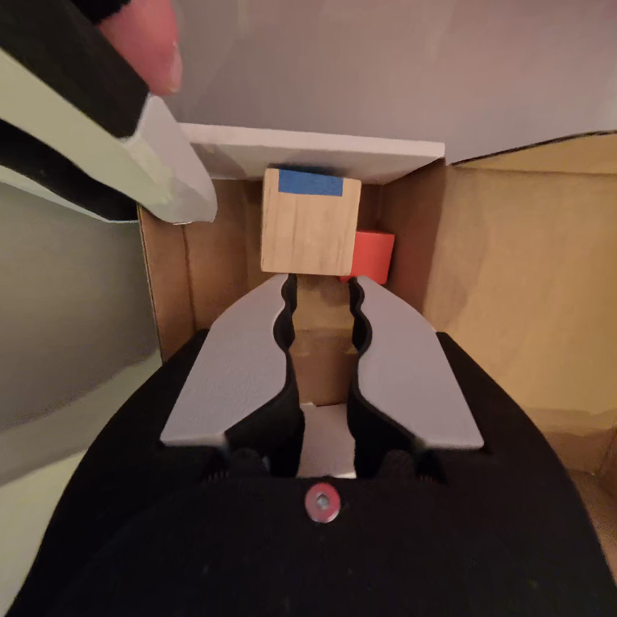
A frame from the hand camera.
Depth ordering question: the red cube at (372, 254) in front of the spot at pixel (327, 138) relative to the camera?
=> nope
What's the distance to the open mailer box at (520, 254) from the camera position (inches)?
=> 4.5 in
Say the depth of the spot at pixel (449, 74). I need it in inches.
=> 5.5 in
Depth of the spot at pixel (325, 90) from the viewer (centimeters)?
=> 13.5 cm
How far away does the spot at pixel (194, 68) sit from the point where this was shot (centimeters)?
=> 12.4 cm
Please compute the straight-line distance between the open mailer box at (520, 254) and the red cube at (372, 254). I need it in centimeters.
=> 6.0 cm
